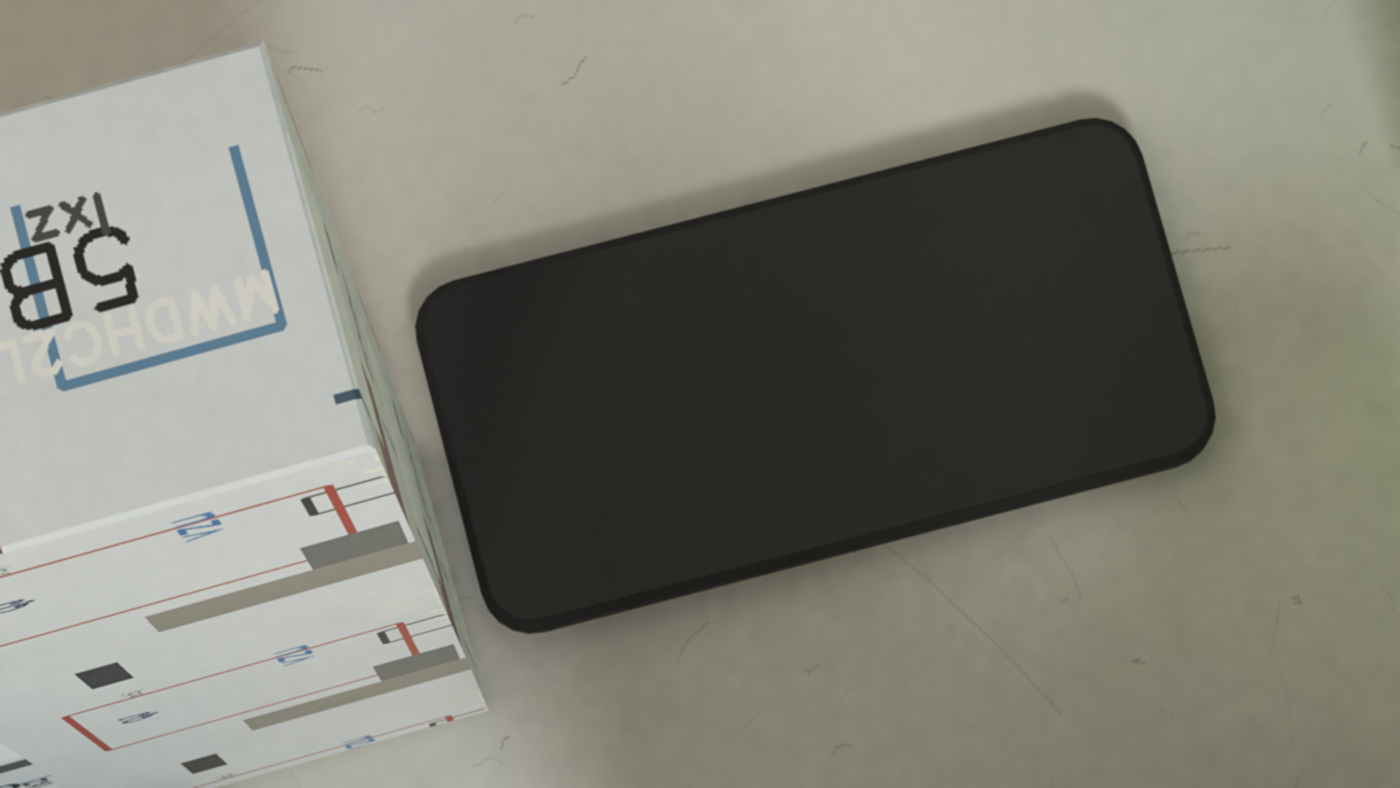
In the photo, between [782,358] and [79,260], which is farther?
[782,358]

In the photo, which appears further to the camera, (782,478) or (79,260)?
(782,478)

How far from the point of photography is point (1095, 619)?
88.6 cm

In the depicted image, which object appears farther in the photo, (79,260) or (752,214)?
(752,214)

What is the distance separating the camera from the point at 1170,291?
0.890 m

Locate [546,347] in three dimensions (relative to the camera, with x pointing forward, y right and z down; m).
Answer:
(0.888, -0.031, -0.009)

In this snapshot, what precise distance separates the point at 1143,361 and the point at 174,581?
306 millimetres

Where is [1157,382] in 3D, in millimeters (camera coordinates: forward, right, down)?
(887, 92, -2)

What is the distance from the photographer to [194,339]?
579mm

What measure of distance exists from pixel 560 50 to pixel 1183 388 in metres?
0.145

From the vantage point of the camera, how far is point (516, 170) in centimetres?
90.3

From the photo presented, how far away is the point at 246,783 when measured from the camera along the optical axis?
88.1 cm

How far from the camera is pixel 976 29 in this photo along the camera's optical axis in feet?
2.981

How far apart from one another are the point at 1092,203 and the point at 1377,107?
0.210ft

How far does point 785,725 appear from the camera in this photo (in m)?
0.883

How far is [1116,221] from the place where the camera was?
0.893 m

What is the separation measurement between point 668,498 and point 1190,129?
0.132m

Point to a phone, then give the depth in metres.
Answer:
(813, 375), 0.887 metres
